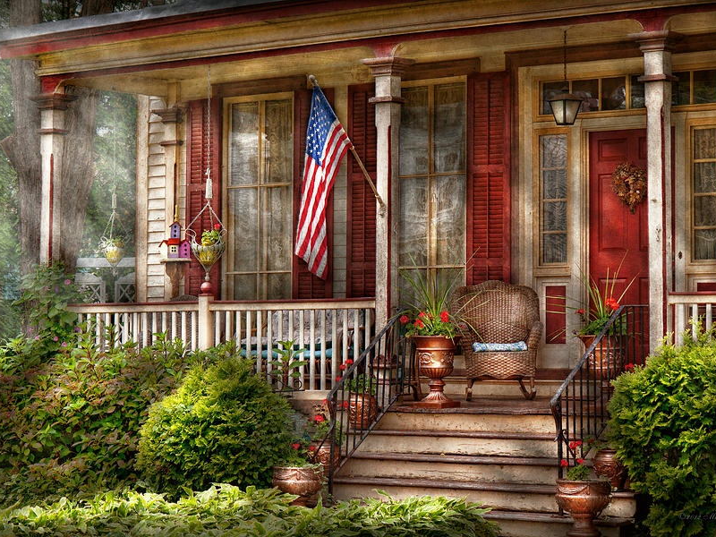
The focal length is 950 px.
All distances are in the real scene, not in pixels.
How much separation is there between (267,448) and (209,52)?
14.1 feet

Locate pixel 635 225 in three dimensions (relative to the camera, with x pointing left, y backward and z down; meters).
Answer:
(-2.81, -9.55, -0.44)

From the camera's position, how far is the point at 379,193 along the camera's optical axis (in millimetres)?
8998

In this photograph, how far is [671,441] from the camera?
6789 millimetres

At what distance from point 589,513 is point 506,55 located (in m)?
5.24

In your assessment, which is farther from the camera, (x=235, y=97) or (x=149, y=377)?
(x=235, y=97)

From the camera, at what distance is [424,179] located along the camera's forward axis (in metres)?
10.4

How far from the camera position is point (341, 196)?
35.7ft

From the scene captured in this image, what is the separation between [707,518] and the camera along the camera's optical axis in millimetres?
6568

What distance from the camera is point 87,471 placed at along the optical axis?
345 inches

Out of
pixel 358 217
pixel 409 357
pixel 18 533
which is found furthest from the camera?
pixel 358 217

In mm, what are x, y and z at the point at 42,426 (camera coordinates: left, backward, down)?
(3088, -9304, 1546)

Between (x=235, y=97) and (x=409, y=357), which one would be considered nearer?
(x=409, y=357)

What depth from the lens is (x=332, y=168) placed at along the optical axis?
31.2 ft

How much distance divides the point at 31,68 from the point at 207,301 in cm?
685

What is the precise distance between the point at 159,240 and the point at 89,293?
5.07ft

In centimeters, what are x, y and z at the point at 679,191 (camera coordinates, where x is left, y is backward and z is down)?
(-316, -927, -75)

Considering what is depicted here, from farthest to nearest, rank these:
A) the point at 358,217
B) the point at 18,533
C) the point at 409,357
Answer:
the point at 358,217 > the point at 409,357 > the point at 18,533

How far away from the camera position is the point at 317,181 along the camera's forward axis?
9.48 metres

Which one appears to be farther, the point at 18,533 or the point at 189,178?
the point at 189,178

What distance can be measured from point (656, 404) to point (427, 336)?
230cm

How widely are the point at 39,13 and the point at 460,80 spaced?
26.3ft

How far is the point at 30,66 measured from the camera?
14610 mm
